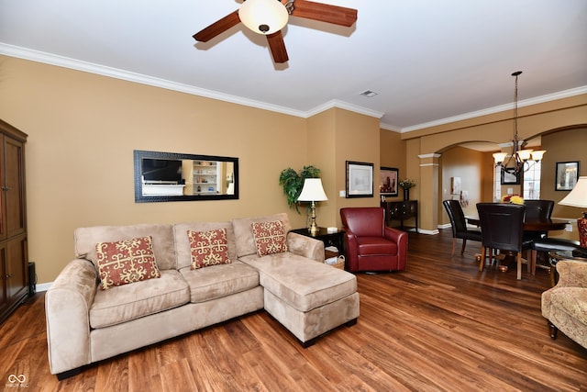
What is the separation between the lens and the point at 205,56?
284 centimetres

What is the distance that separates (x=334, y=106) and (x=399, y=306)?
3327 millimetres

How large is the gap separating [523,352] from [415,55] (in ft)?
10.1

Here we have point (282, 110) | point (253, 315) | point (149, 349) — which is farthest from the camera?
point (282, 110)

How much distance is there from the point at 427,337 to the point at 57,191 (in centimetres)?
425

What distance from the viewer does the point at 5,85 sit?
104 inches

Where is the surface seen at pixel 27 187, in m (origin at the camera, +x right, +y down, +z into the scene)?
(-3.03, -0.09, 2.72)

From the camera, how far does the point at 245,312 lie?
231cm

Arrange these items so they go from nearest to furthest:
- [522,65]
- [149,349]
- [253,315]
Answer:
1. [149,349]
2. [253,315]
3. [522,65]

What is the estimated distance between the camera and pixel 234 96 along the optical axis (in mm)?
4031

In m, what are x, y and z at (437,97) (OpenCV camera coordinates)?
(2.54, -1.74, 4.24)

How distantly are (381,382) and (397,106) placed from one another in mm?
4522

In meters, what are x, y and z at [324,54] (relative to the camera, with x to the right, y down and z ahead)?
(0.36, -1.67, 2.83)

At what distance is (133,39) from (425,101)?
178 inches

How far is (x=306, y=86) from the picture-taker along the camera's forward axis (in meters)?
3.71

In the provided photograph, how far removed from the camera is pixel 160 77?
3.37 metres

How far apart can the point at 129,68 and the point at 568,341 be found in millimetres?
5311

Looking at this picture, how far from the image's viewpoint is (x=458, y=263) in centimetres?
401

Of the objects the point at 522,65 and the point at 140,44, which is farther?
the point at 522,65

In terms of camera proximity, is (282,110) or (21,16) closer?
(21,16)

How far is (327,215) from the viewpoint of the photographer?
4.60m

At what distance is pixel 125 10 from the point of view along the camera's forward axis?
2117mm

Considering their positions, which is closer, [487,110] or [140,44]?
[140,44]
